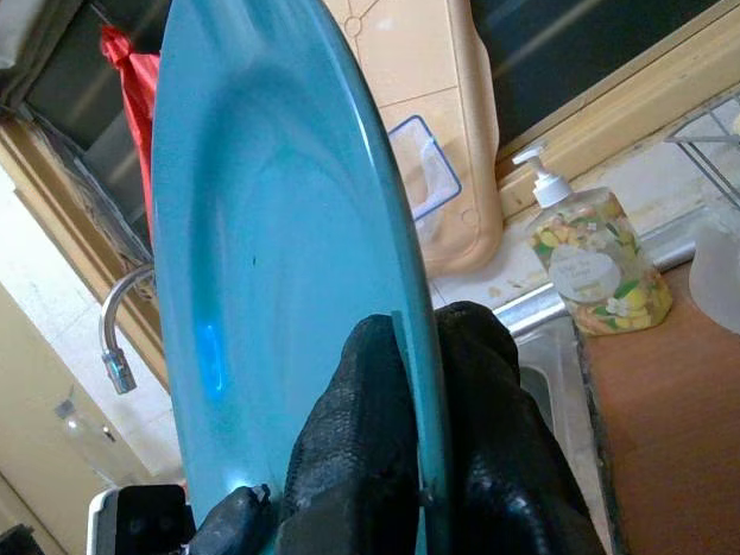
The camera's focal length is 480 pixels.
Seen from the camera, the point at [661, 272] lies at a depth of 18.2 inches.
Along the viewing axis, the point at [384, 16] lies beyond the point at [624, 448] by 8.7 inches.
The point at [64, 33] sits 26.9 inches from the camera.
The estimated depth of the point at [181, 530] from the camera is 11.1 inches.
